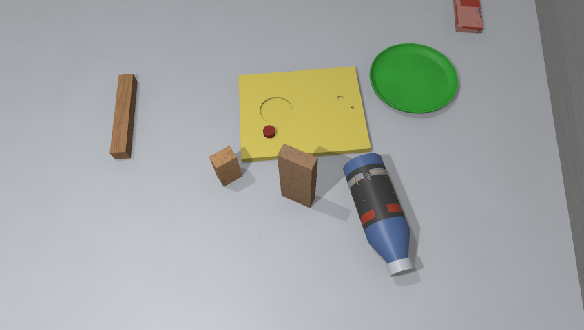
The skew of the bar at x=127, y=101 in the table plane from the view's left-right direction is 84 degrees.
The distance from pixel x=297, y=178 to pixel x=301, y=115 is 15.1cm.
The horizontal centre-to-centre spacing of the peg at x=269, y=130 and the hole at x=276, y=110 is 4.1cm.
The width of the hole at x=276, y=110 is 4.8cm.
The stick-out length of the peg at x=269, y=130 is 0.8cm.
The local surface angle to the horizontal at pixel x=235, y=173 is 90 degrees.
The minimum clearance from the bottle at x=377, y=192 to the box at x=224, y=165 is 13.8cm.
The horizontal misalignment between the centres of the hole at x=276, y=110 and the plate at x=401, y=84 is 21.8cm.
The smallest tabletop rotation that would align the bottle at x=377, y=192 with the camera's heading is 12 degrees.
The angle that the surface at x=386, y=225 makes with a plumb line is 76 degrees.
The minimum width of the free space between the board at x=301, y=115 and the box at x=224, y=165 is 1.0cm.
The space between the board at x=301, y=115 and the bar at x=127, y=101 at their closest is 16.0cm.
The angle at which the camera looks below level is 63 degrees.
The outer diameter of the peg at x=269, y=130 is 1.8cm.
